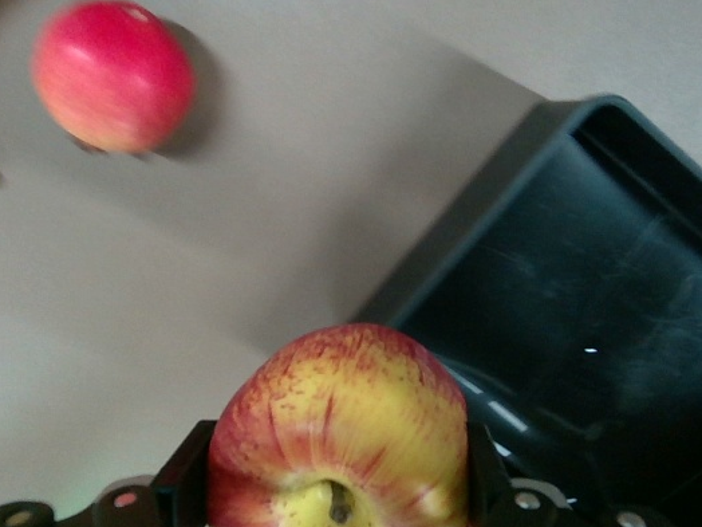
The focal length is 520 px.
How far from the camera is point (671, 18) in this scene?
0.285 m

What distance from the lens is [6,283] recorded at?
39.8cm

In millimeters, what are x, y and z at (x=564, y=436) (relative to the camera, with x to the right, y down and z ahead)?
(168, 136, 399)

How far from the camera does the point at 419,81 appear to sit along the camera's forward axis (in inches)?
12.28

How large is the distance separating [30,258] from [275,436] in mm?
344

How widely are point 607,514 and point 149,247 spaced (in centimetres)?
33.8

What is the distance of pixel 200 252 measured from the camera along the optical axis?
0.371m

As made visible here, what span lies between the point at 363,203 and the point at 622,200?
0.168 m

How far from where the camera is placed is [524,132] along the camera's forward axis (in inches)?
11.48

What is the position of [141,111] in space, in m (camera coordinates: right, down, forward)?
(-0.110, -0.079, 0.276)

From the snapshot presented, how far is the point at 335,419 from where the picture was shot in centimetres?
12.2

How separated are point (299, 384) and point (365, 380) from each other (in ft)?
0.053

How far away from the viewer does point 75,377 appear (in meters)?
0.425

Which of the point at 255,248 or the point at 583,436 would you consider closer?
the point at 255,248

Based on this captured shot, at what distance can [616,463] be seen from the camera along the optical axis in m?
0.404

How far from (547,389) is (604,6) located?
26.1 centimetres

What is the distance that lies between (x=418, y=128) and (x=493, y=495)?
9.77 inches

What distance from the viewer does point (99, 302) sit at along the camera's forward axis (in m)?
0.396

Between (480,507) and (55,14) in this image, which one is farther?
(55,14)

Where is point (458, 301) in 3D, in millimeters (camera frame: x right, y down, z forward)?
(76, 27, 364)

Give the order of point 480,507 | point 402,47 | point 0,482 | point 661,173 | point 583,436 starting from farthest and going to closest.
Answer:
point 0,482, point 583,436, point 402,47, point 661,173, point 480,507

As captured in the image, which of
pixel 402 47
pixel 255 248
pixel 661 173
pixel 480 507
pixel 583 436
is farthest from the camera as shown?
pixel 583 436

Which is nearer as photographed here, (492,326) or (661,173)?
(661,173)
